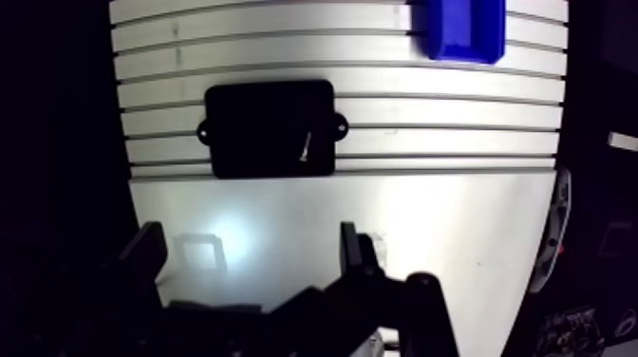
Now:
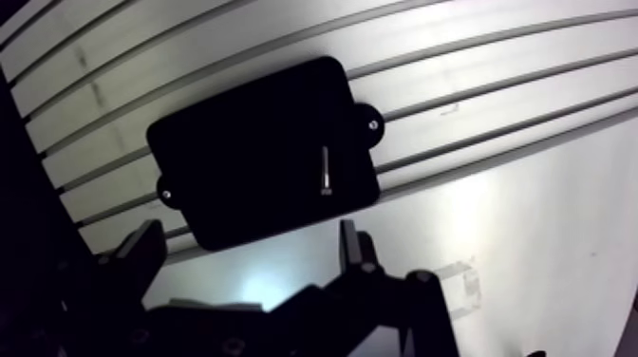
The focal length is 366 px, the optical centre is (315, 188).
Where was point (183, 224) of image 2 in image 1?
[207, 156]
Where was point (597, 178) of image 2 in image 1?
[488, 207]
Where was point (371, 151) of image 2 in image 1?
[336, 143]
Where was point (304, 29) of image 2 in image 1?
[318, 61]
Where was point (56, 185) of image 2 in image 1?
[121, 105]
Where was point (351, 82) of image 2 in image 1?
[336, 99]
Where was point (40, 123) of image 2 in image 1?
[126, 61]
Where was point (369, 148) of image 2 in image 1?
[335, 141]
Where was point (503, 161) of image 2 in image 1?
[418, 174]
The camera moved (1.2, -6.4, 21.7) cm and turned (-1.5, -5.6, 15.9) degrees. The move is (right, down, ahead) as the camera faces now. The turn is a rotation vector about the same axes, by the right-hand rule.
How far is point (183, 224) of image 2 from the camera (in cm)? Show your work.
Match in image 1: (207, 156)
Lens distortion: too large to triangulate
Depth by eye ≈ 38.8 cm
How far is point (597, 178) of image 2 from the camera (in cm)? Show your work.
Match in image 1: (488, 207)
Lens distortion: too large to triangulate
Depth by eye ≈ 35.8 cm
